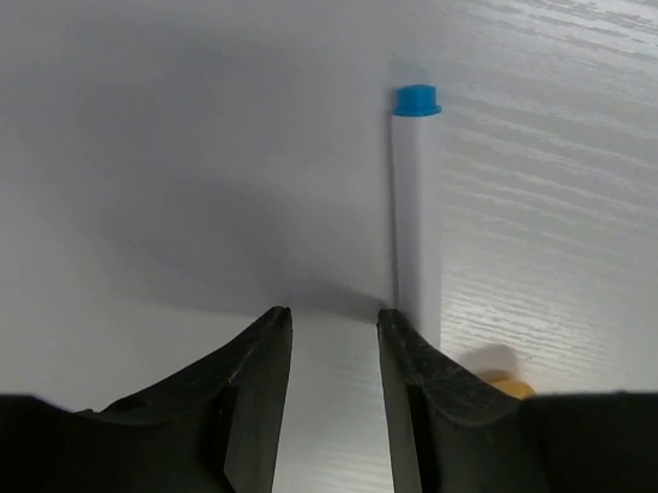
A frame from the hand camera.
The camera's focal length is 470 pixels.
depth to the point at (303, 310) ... 15 cm
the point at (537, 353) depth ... 15 cm
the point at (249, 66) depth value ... 12 cm
